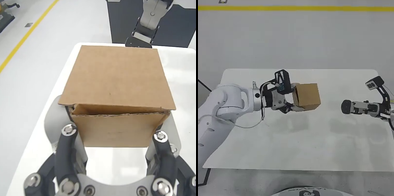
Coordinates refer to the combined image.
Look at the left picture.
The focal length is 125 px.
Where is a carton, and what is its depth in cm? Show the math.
Position in the image: (114, 88)
Edge pixels: (61, 96), (172, 97)
Size in the image = √((172 − 61)² + (97 − 96)²) = 111 px
Real size ≈ 8.2 cm
Depth = focal length × real size ÷ size in the image = 125 × 8.2 ÷ 111 = 9.2 cm
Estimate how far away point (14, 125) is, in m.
1.22
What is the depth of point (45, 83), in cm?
142.7
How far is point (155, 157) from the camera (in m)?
0.08
